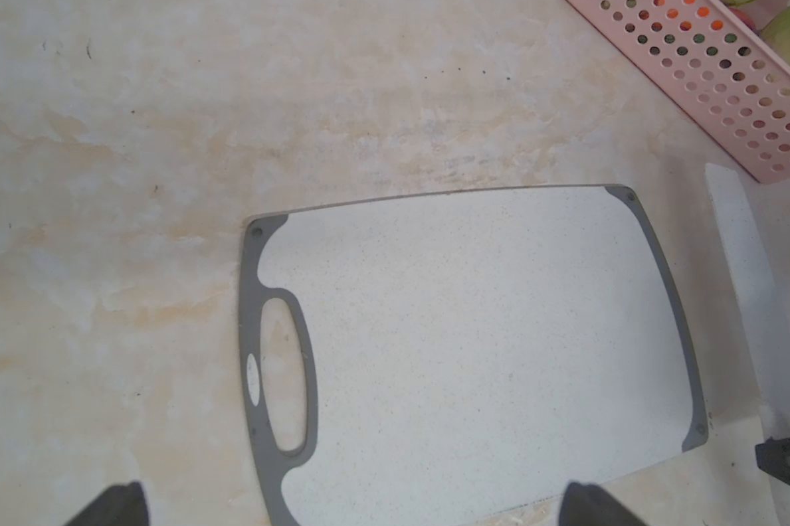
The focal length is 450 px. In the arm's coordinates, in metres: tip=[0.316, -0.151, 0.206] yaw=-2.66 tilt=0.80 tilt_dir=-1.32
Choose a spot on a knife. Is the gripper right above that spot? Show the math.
Knife: pixel (754, 291)
Going straight down, the gripper lands at: (262, 420)
Gap right in the picture ≈ 0.352 m
Gap up in the picture ≈ 0.080 m
Picture right, in the arm's axes = (cos(yaw), sin(yaw)) = (cos(-2.66), sin(-2.66)) = (-0.886, -0.463)
Picture up, in the arm's axes = (-sin(yaw), cos(yaw)) = (0.463, -0.886)
Move = gap right * picture right + gap up * picture up = 0.352 * (-0.886, -0.463) + 0.080 * (0.463, -0.886) = (-0.275, -0.234) m
Goal = tip + move = (0.316, -0.151) + (-0.275, -0.234) = (0.041, -0.385) m
Length of the move = sqrt((-0.275)^2 + (-0.234)^2) = 0.361 m
Lined up (within 0.02 m)? 0.361 >= 0.02, so no
